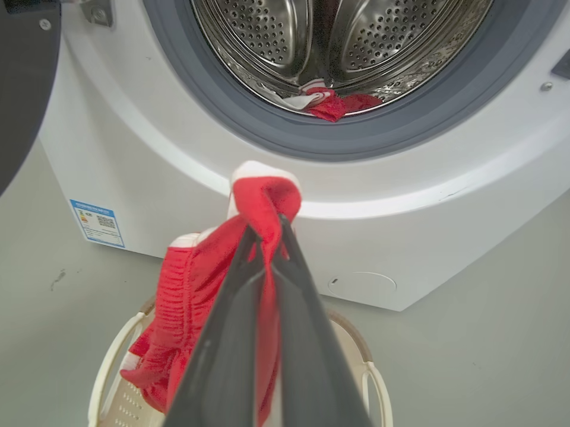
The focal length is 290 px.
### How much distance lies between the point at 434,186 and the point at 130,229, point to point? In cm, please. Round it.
roughly 45 centimeters

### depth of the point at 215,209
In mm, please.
roughly 401 millimeters

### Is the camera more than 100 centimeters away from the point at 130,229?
no

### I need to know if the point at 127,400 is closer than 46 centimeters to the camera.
yes

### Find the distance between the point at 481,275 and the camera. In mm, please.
roughly 718 millimeters

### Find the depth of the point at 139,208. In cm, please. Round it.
roughly 42 centimeters

